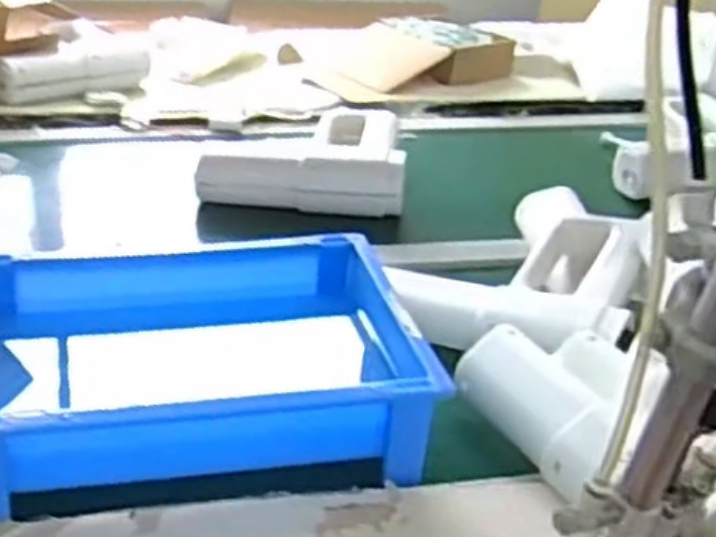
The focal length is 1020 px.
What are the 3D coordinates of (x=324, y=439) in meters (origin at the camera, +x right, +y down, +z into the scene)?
(-0.022, 0.109, 0.651)

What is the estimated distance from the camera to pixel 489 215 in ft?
3.832

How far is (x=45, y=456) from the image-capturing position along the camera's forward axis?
1.955 ft

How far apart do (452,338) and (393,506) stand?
196 millimetres

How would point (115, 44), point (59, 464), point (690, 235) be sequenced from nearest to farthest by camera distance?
point (690, 235)
point (59, 464)
point (115, 44)

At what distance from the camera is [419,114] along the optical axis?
1.404 metres

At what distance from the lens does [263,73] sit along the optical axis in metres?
1.498

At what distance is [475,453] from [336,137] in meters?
0.521

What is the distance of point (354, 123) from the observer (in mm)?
1191

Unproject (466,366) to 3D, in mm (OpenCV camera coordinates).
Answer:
(78, 71, 759)

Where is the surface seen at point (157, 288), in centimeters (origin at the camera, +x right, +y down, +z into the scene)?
(-15.9, 1.6, 79.8)

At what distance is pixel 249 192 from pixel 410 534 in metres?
0.531

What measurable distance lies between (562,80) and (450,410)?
0.992m

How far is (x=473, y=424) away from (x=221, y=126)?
639 millimetres

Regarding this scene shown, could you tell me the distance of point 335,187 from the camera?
1.062 metres

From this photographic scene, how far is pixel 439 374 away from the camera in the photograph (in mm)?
658

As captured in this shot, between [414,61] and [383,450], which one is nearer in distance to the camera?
[383,450]

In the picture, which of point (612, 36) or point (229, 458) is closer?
point (229, 458)

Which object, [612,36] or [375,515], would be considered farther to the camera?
[612,36]

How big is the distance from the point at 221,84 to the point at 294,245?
68.4 cm

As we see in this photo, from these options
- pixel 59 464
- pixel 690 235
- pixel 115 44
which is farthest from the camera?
pixel 115 44

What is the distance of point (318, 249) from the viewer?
0.814 m

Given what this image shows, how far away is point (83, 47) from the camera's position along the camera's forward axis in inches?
53.69
